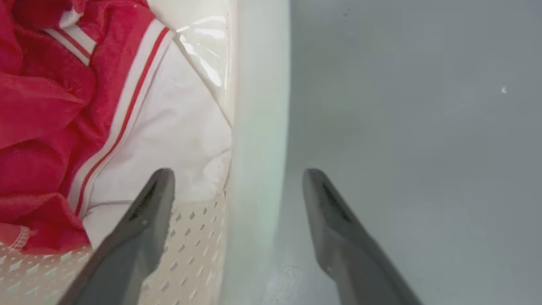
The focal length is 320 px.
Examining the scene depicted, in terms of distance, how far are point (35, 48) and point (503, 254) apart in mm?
345

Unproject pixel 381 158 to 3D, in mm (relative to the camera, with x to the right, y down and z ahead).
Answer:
(76, 4, 238)

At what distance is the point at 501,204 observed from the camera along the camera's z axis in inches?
9.13

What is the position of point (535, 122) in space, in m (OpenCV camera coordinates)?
(0.166, -0.019, 0.221)

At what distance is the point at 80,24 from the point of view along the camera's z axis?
209 millimetres

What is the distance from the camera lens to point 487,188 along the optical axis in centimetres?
23.1

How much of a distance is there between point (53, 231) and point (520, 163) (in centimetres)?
31.6

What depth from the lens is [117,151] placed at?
0.232 metres

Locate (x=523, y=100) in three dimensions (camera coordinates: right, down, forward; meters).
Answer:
(0.158, -0.033, 0.219)

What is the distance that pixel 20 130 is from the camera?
7.10 inches

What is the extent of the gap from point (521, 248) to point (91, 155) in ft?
1.017

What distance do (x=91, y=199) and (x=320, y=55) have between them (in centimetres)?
19.5

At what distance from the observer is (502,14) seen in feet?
0.677

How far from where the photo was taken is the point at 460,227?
240mm

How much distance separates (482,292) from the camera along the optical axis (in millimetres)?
251

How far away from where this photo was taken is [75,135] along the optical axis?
0.723 feet

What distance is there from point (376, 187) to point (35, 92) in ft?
0.763

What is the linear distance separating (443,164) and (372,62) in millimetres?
83
